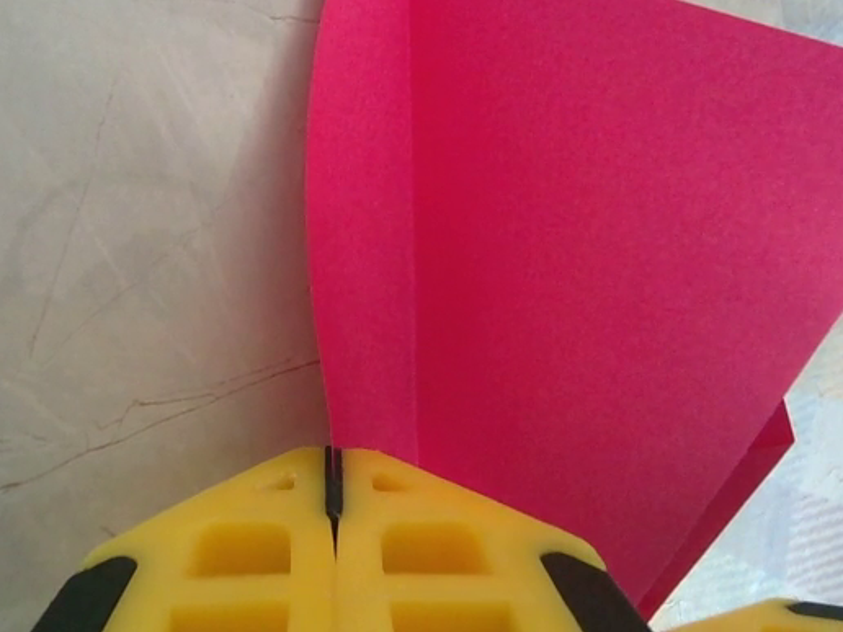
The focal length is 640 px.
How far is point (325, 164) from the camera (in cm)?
9.8
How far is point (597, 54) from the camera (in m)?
0.100
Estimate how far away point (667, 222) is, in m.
0.101
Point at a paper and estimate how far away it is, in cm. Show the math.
Pixel: (585, 185)
Edge pixels: (310, 143), (809, 355)
Span in pixels = √((809 - 310)² + (355 - 143)²) = 542 px
True span ≈ 8.7 cm
Depth = focal length · true span / span in pixels = 640 · 8.7 / 542 = 10.3 cm
